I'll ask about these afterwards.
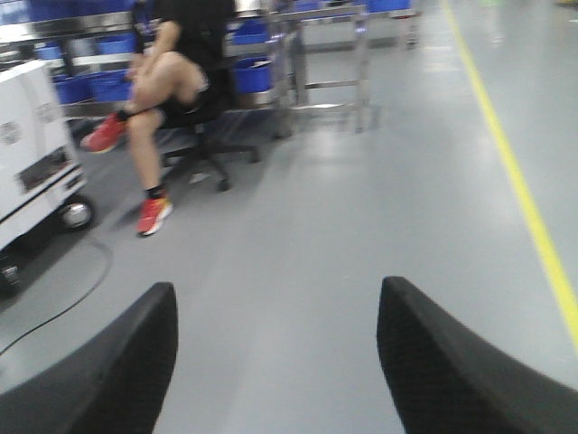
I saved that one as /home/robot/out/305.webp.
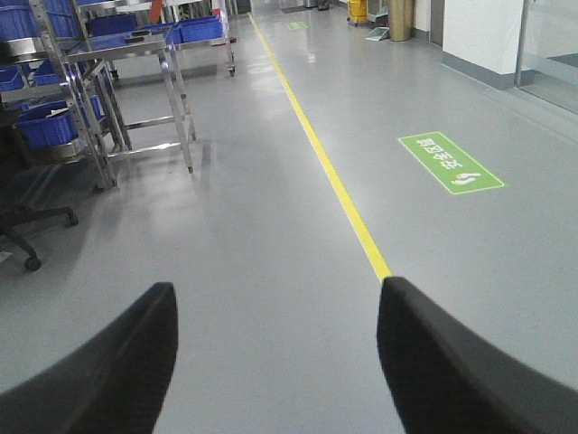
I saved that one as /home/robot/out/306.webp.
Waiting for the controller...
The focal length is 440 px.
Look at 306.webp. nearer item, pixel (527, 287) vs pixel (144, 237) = pixel (527, 287)
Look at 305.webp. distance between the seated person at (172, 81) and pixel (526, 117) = 2.17 meters
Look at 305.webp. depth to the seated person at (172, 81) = 2.03 meters
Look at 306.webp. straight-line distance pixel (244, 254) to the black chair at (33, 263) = 0.96 meters
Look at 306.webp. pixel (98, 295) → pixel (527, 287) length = 1.59 meters
